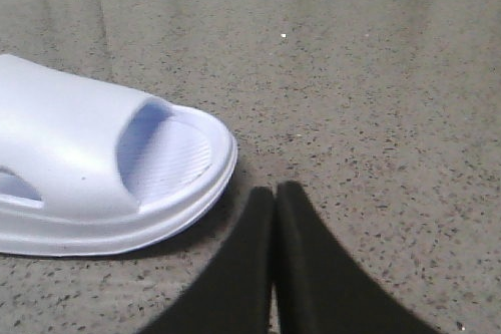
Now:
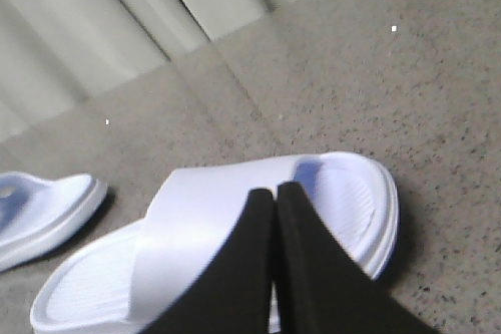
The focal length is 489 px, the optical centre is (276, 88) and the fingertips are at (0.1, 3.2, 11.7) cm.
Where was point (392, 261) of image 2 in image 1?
[198, 223]
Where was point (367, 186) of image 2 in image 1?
[210, 147]
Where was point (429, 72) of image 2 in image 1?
[300, 81]
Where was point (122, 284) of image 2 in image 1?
out of view
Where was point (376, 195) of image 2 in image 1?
[216, 155]
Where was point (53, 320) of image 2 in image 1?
out of view
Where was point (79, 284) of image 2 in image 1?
out of view
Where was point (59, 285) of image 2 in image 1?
out of view
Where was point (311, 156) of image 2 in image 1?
[163, 102]
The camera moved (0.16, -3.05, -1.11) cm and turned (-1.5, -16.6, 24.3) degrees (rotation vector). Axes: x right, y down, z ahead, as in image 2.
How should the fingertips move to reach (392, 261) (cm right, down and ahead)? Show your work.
Match in image 1: (198, 223)
Lens distortion: small
With the camera's turn undone = (198, 223) rotated by (1.5, 16.6, -24.3) degrees = (397, 201)
Parallax in y = 201 − 261 = -60 px
Pixels from centre = 201 − 88 = 113 px
Depth = (focal length × move down − pixels from centre × move ahead) ÷ parallax = (489 × (-3.05) − 113 × (-1.11)) ÷ (-60) = (-1491.45 − (-125.43)) ÷ (-60) = -1366.02 ÷ (-60) = 22.8 cm
Right of the camera = (x − centre x) × depth ÷ focal length = (392 − 276) × 22.8 ÷ 489 = 5.4 cm
Down from the camera = (y − centre y) × depth ÷ focal length = (261 − 88) × 22.8 ÷ 489 = 8.1 cm
From the fingertips = (right, down, depth) − fingertips = (5.4, 8.1, 22.8) − (0.1, 3.2, 11.7) = (5.3, 4.9, 11.1) cm
Would the fingertips close on that exact spot? no
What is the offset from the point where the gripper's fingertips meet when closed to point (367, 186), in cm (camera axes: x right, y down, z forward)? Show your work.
Match in image 1: (210, 147)
Lens distortion: small
With the camera's turn undone = (210, 147) rotated by (1.5, 16.6, -24.3) degrees = (376, 127)
Parallax in y = 127 − 186 = -59 px
Pixels from centre = 127 − 88 = 39 px
Depth = (focal length × move down − pixels from centre × move ahead) ÷ parallax = (489 × (-3.05) − 39 × (-1.11)) ÷ (-59) = (-1491.45 − (-43.29)) ÷ (-59) = -1448.16 ÷ (-59) = 24.5 cm
Right of the camera = (x − centre x) × depth ÷ focal length = (367 − 276) × 24.5 ÷ 489 = 4.6 cm
Down from the camera = (y − centre y) × depth ÷ focal length = (186 − 88) × 24.5 ÷ 489 = 4.9 cm
From the fingertips = (right, down, depth) − fingertips = (4.6, 4.9, 24.5) − (0.1, 3.2, 11.7) = (4.5, 1.7, 12.8) cm
Would the fingertips close on that exact spot? no
